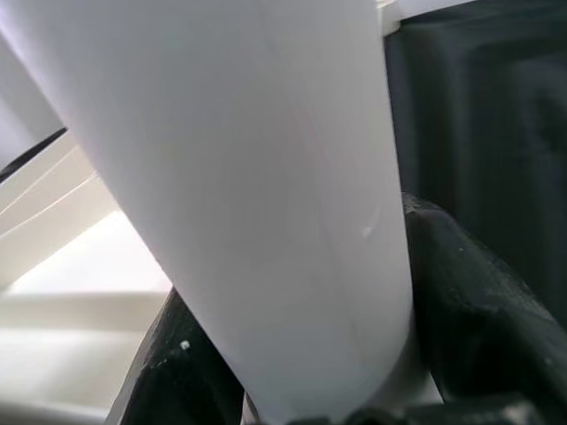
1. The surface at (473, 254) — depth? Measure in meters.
The distance between the lens and the surface at (473, 254) is 0.062 meters.
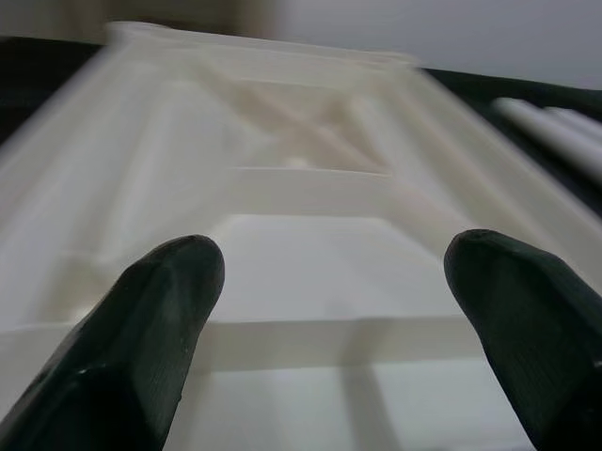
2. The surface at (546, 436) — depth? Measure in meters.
The distance between the lens and the surface at (546, 436) is 0.066 meters.
